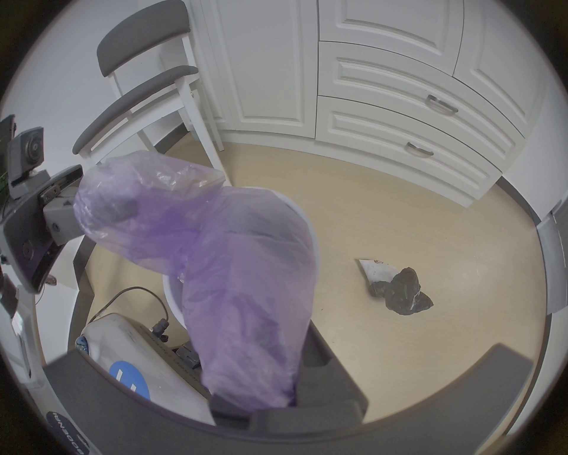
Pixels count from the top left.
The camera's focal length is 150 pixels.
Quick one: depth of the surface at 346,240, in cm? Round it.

The z-distance from the camera to the surface at 346,240 is 44 cm.

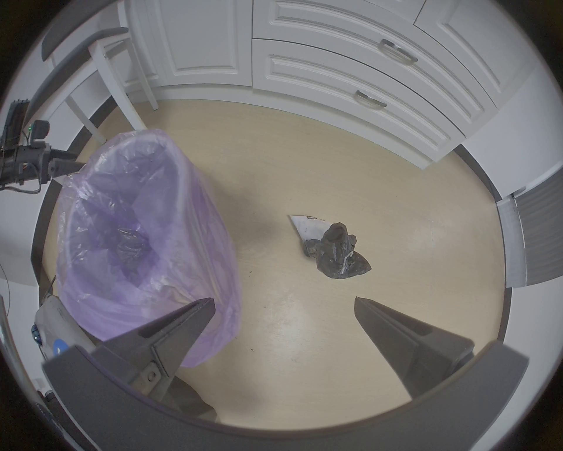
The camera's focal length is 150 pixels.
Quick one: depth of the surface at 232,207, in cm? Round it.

The z-distance from the camera to the surface at 232,207 is 38 cm.

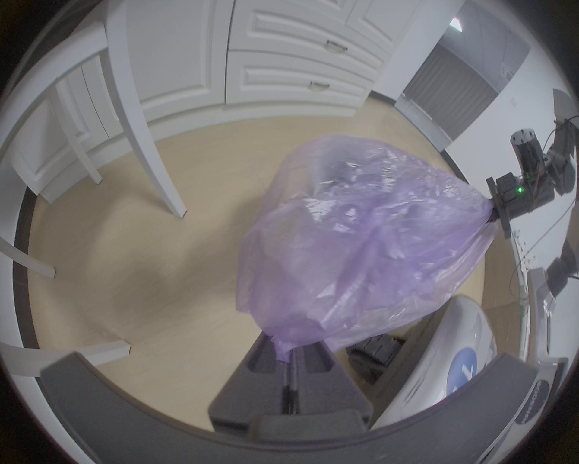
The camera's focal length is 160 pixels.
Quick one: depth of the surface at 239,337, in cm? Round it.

The z-distance from the camera to the surface at 239,337 is 26 cm.

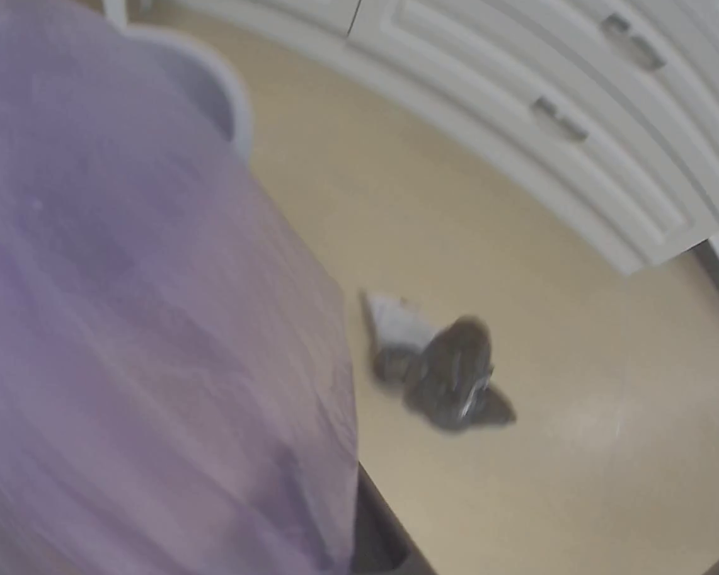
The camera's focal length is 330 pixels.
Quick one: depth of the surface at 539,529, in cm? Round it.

The z-distance from the camera to the surface at 539,529 is 38 cm.

